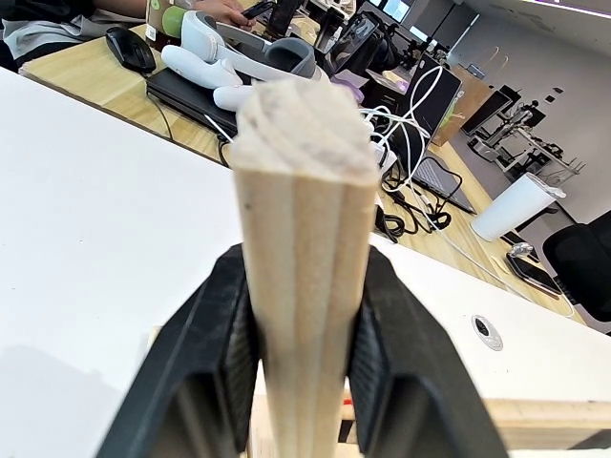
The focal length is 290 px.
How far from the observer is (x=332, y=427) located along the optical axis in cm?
9.1

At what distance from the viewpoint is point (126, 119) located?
394 mm

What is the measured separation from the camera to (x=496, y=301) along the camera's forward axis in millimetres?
542

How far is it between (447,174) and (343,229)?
1060mm

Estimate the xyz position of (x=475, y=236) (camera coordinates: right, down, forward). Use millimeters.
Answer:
(445, -1, 747)

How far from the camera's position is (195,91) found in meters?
0.477

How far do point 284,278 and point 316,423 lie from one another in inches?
2.22

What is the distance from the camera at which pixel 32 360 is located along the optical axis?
0.607ft

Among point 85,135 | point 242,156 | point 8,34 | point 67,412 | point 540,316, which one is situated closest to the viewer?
point 242,156

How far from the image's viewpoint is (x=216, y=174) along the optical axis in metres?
0.394

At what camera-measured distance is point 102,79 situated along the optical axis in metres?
0.425

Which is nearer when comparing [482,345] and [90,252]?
[90,252]

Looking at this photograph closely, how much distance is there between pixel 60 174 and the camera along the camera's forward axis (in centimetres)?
28.1

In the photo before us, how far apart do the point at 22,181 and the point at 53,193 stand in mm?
26

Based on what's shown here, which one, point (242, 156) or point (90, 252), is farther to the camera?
point (90, 252)

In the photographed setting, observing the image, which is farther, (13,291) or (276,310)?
(13,291)

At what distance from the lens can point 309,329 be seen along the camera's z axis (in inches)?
2.55

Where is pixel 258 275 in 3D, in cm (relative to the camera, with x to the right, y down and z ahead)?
(-0.9, 0.8, 6.0)

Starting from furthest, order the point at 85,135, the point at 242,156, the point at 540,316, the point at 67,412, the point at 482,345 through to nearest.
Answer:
1. the point at 540,316
2. the point at 482,345
3. the point at 85,135
4. the point at 67,412
5. the point at 242,156

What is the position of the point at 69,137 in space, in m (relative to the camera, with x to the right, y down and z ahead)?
(-0.254, -0.107, 0.314)

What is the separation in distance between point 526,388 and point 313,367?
50.2 centimetres

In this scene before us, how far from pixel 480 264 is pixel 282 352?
696 millimetres

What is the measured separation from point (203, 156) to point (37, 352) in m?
0.303
